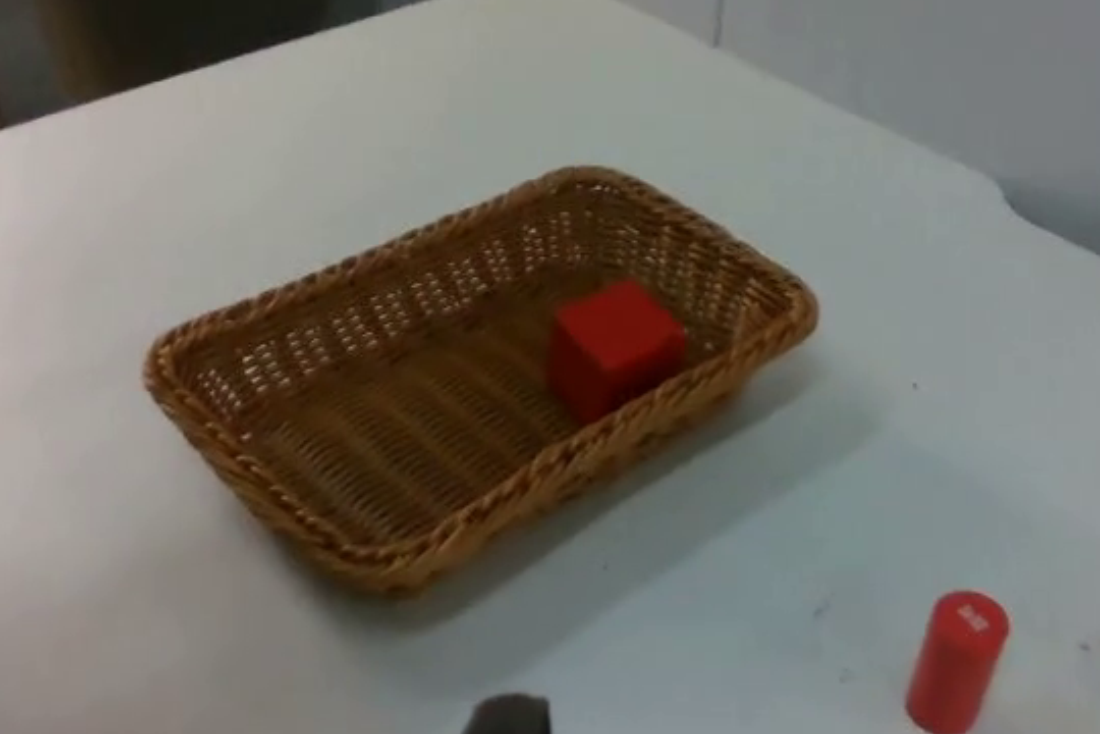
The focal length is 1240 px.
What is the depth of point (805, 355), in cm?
70.4
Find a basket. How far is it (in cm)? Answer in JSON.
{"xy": [369, 402], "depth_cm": 64.0}
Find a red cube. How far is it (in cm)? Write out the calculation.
Position in the image: (618, 345)
Endpoints: (549, 381), (667, 313)
Size in the image = √((667 - 549)² + (381 - 313)²) = 136 px
Actual size ≈ 7.1 cm
Distance = focal length · actual size / size in the image = 1240 · 7.1 / 136 = 64.7 cm
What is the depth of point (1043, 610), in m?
0.56
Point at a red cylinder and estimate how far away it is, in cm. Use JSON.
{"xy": [966, 633], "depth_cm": 47.4}
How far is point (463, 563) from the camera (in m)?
0.58
